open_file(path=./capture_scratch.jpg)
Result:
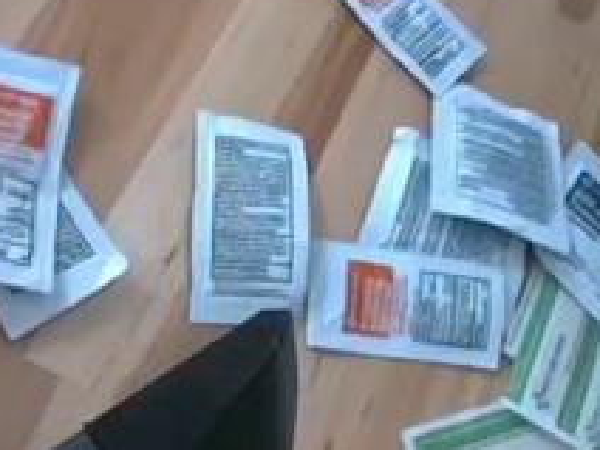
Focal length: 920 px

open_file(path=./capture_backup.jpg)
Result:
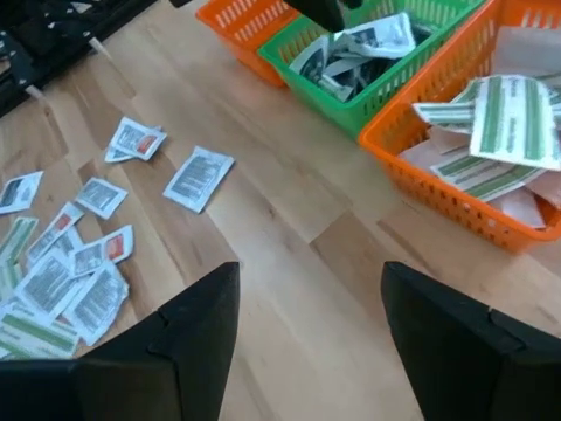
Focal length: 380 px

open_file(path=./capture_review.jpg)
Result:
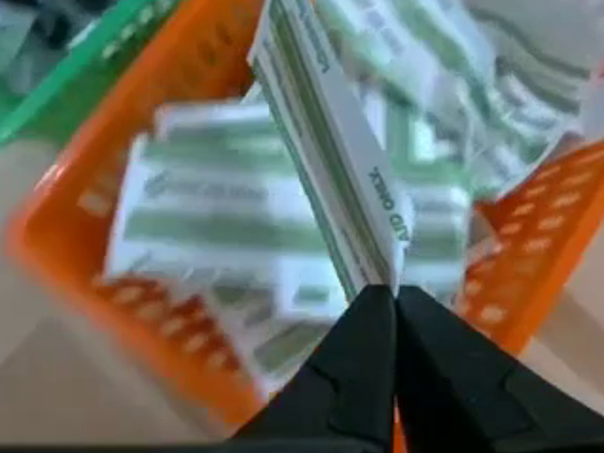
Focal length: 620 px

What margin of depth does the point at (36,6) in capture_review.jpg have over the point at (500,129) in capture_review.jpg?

Around 2.8 centimeters deeper.

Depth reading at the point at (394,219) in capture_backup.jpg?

It's 25.1 centimeters away.

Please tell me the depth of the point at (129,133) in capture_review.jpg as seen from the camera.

About 15.6 centimeters from the camera.

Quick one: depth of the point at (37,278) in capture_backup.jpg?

Approximately 33.0 centimeters.

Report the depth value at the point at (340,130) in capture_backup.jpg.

The point at (340,130) in capture_backup.jpg sits about 30.5 centimeters away.

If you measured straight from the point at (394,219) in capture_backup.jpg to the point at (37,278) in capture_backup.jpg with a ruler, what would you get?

Roughly 30.5 centimeters.

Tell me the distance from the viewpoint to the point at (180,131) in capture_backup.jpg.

I'd estimate 37.5 centimeters.

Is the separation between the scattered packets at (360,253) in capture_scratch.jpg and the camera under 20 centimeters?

no

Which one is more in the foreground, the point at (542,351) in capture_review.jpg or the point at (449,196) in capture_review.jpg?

The point at (449,196) in capture_review.jpg is closer.

